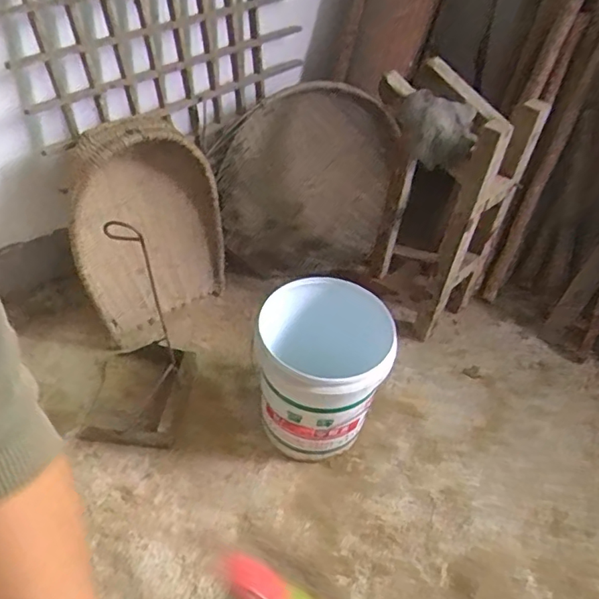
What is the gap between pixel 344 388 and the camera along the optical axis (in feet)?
3.48

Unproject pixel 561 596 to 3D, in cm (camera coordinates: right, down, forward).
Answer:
(55.8, 63.4, 114.0)

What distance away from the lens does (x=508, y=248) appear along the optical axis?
170.5 centimetres

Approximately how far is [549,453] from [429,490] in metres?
0.37

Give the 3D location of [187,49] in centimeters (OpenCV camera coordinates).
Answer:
(-30.4, -67.9, 145.4)

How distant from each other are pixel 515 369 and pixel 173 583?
1.11 metres

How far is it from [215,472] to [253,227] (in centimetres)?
89.0

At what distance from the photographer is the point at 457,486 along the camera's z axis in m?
1.31

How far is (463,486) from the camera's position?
130.6cm

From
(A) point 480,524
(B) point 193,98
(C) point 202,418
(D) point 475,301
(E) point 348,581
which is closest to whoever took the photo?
(E) point 348,581

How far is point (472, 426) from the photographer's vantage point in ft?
4.73

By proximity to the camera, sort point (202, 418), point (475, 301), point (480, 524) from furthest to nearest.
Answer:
point (475, 301) > point (202, 418) > point (480, 524)

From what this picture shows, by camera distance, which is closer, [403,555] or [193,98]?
[403,555]

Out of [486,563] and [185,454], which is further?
[185,454]

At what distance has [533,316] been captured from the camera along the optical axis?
1.79 meters

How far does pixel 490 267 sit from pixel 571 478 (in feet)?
2.24

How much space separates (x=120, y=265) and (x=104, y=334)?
19.8cm

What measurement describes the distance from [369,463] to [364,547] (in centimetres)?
20.9

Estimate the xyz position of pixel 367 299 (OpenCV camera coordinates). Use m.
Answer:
(0.157, -0.001, 1.230)

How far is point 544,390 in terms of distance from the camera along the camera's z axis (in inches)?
61.88

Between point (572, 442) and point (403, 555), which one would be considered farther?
point (572, 442)

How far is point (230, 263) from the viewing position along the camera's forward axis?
5.915 feet

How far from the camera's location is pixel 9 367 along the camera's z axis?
293 millimetres
